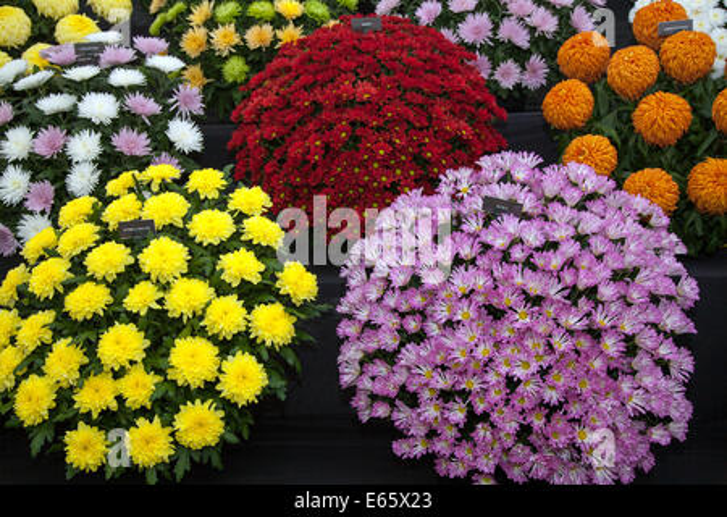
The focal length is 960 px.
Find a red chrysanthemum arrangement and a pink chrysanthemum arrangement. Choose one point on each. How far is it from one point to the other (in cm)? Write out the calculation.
Red chrysanthemum arrangement: pixel (364, 117), depth ≈ 239.0 cm
Pink chrysanthemum arrangement: pixel (522, 327), depth ≈ 196.4 cm
Gap across the image ≈ 58.7 cm
Depth gap = 239.0 - 196.4 = 42.6 cm
Straight-line distance = √(gap across the image² + depth gap²) = √(58.7² + 42.6²) = 72.5 cm
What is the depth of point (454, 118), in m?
2.460
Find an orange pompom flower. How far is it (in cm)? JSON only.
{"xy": [661, 118], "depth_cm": 243.3}
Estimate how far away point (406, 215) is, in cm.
219.7
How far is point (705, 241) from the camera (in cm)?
251.5
